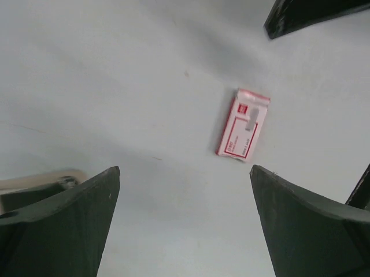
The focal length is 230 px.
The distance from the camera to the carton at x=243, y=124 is 257 millimetres.
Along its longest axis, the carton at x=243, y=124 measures 77 millimetres.
